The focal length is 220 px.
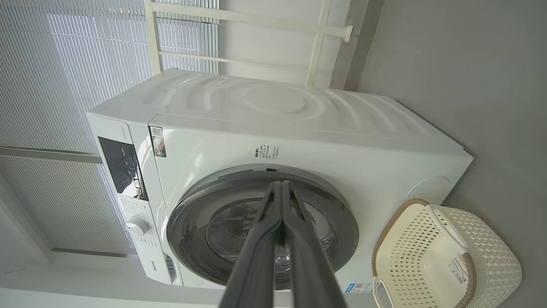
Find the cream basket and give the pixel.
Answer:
[434, 259]

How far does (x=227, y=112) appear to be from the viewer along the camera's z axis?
1.599ft

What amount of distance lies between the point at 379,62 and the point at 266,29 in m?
0.506

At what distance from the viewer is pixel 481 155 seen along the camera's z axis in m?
0.447

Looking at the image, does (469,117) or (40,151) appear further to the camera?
(40,151)

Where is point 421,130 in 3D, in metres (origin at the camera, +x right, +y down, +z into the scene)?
(0.355, -0.058, 0.513)

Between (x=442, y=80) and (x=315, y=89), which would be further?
(x=315, y=89)

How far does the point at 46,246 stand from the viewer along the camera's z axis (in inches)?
58.91

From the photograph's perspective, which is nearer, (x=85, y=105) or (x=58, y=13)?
(x=58, y=13)

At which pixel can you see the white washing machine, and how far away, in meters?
(275, 126), 0.454 meters

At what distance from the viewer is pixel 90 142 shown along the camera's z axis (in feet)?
3.886

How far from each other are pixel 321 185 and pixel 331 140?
92 millimetres

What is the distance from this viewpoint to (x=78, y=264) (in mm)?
1465

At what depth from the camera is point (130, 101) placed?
0.461 meters

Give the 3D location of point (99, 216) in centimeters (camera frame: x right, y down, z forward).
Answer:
(-117.9, 42.2, 142.0)

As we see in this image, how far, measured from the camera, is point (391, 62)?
81.3 cm

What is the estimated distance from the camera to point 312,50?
983 mm

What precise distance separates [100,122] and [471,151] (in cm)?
78.1

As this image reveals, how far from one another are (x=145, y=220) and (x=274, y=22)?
86.4cm
